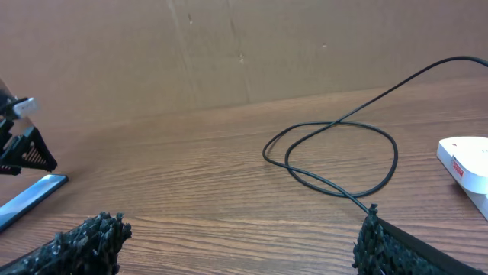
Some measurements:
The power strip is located 14 inches from the end effector's fingertips.
